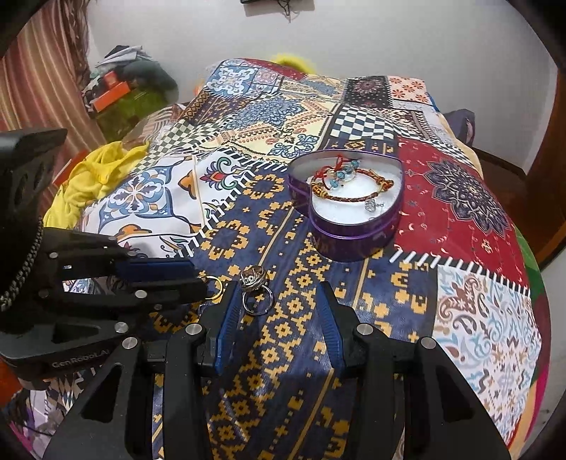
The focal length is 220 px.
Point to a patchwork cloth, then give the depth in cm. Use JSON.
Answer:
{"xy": [283, 336], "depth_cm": 11.9}

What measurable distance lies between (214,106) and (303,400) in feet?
1.955

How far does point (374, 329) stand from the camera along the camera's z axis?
0.244ft

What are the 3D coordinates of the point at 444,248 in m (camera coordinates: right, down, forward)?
(0.125, 0.011, 0.126)

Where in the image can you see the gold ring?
(214, 288)

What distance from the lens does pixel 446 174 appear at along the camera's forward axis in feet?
0.577

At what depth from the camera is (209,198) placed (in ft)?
0.720

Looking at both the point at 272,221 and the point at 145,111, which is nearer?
the point at 272,221

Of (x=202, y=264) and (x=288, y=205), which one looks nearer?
(x=202, y=264)

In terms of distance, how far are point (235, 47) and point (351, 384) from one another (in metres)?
1.608

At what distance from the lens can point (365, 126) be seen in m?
0.263

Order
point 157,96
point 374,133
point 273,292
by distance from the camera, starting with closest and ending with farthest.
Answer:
point 273,292 → point 374,133 → point 157,96

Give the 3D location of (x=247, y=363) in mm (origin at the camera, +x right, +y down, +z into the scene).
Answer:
(-16, 75, 109)

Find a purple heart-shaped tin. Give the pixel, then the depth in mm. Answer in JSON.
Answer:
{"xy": [348, 209], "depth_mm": 142}

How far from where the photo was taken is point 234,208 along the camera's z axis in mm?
203

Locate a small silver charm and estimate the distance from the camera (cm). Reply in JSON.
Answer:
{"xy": [371, 205], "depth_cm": 14.4}

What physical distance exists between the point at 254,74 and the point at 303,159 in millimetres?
503

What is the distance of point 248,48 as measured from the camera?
1007 millimetres

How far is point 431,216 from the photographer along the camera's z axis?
149mm

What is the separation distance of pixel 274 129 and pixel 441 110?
1436 millimetres

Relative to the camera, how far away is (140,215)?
185mm
